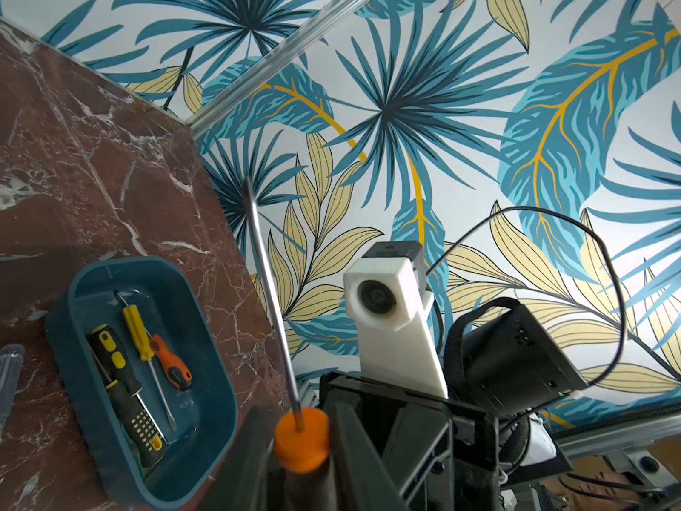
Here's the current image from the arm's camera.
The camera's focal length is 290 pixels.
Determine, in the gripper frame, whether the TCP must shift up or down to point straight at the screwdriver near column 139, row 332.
For pointing at the screwdriver near column 139, row 332, the required vertical shift in the gripper's own frame is down.

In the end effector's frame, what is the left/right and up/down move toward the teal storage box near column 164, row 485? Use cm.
The alignment correction needed for the teal storage box near column 164, row 485 in the gripper's own frame is 14.7 centimeters to the left and 26.4 centimeters down.

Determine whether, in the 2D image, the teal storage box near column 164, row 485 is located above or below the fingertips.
In the 2D image, the teal storage box near column 164, row 485 is below the fingertips.

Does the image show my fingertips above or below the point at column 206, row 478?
The fingertips appear above the point at column 206, row 478 in the image.

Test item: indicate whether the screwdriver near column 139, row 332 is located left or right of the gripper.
For alignment with the screwdriver near column 139, row 332, the direction of travel is left.

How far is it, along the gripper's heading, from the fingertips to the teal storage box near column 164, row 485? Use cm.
Moving straight along its axis, the tool tip reaches the level of the teal storage box near column 164, row 485 after 11.0 centimeters.

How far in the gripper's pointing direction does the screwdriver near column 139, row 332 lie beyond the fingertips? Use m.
The approach-axis offset between the TCP and the screwdriver near column 139, row 332 is 0.220 meters.

